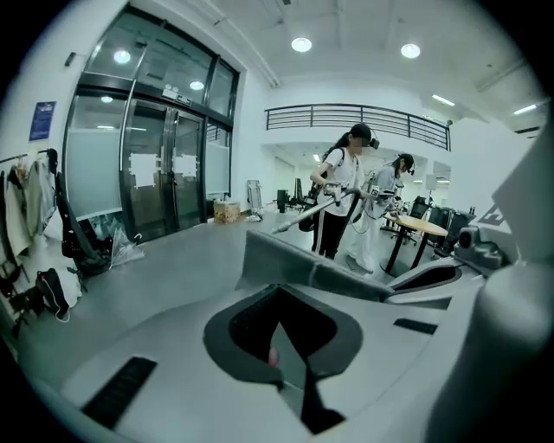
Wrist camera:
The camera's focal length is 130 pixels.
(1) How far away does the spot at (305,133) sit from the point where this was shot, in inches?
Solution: 140.1 in
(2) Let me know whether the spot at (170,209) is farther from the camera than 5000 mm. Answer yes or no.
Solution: no
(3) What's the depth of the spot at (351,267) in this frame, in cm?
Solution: 165.0 cm
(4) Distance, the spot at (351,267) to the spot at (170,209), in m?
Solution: 3.331 m
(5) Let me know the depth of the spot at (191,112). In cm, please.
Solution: 194.6 cm
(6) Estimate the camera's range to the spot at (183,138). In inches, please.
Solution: 80.1 in
